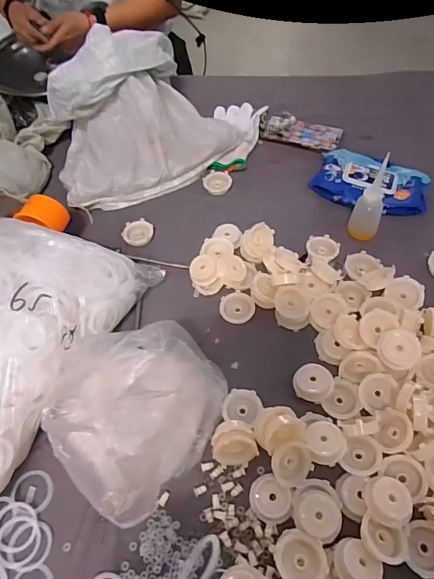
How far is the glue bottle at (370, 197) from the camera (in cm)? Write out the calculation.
Opposite edges: (389, 151), (353, 238)
Actual span ≈ 15.2 cm
Apparent span = √((389 − 353)² + (238 − 151)²) = 94 px
Focal length ≈ 410 px
Distance = focal length × actual span / apparent span = 410 × 15.2 / 94 = 66.3 cm
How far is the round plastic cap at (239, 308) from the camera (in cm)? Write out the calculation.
Opposite edges: (219, 308), (255, 308)
Actual span ≈ 5.8 cm
Apparent span = 255 − 219 = 36 px
Distance = focal length × actual span / apparent span = 410 × 5.8 / 36 = 66.1 cm
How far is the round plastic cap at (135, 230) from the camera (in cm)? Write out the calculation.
Opposite edges: (120, 234), (153, 233)
Actual span ≈ 6.0 cm
Apparent span = √((153 − 120)² + (234 − 233)²) = 33 px
Distance = focal length × actual span / apparent span = 410 × 6.0 / 33 = 74.5 cm
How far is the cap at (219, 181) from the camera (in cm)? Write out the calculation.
Opposite edges: (202, 182), (232, 182)
Actual span ≈ 5.9 cm
Apparent span = 232 − 202 = 30 px
Distance = focal length × actual span / apparent span = 410 × 5.9 / 30 = 80.6 cm
